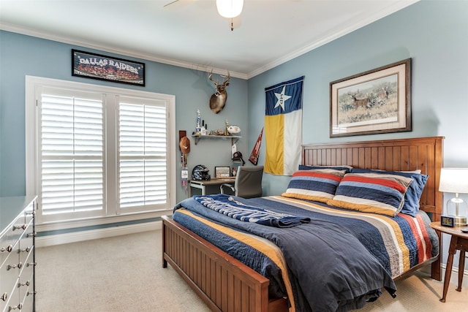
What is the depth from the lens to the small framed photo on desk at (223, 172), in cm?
483.6
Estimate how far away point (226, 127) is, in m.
4.885
